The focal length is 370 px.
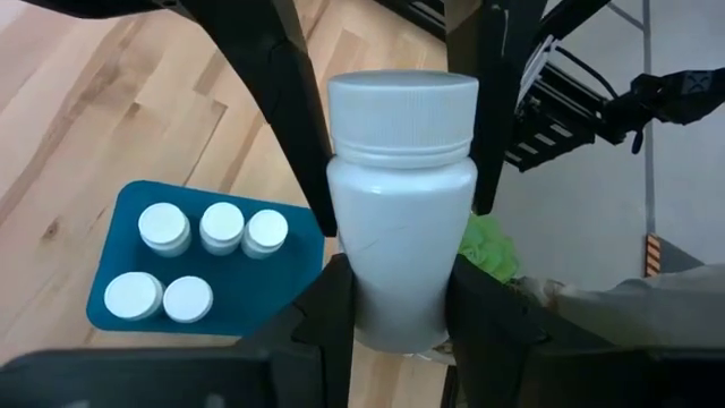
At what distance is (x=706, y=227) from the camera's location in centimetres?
228.1

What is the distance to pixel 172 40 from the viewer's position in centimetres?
43.3

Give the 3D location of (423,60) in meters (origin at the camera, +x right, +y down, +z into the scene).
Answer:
(0.090, -0.231, 0.575)

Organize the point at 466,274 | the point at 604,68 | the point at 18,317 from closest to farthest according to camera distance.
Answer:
the point at 466,274 < the point at 18,317 < the point at 604,68

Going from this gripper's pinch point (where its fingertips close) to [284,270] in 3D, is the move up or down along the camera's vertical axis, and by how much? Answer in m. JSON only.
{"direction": "down", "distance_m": 0.051}

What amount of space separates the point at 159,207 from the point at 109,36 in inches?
9.38

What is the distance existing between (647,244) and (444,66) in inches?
82.24

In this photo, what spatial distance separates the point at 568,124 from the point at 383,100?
2.361ft

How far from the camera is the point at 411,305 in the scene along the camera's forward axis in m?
0.093

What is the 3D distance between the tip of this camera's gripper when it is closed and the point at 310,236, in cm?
31.9

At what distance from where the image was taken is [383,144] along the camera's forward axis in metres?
0.076

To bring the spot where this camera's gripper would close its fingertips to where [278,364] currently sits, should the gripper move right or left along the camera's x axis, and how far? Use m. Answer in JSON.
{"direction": "left", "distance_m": 0.020}

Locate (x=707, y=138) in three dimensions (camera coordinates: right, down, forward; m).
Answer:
(2.416, -0.485, 2.566)

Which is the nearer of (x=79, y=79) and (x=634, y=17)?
(x=79, y=79)

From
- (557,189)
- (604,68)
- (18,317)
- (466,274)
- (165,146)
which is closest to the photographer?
(466,274)

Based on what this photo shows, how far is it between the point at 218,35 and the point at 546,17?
60.6 cm

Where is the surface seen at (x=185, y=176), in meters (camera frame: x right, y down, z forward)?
(-0.196, -0.034, 0.398)

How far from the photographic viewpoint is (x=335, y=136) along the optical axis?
83 mm

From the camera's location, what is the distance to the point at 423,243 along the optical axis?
8.4 cm

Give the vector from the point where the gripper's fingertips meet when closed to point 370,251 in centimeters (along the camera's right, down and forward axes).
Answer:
(-0.9, -0.9, -2.3)

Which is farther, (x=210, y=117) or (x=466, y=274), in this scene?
(x=210, y=117)

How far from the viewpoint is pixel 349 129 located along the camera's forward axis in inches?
3.10

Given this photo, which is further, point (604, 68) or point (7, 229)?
point (604, 68)

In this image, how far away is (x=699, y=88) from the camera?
1.786 feet

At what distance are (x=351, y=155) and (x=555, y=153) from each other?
2.554 ft

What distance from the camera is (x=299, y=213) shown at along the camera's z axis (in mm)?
396

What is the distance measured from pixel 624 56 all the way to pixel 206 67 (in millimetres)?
2920
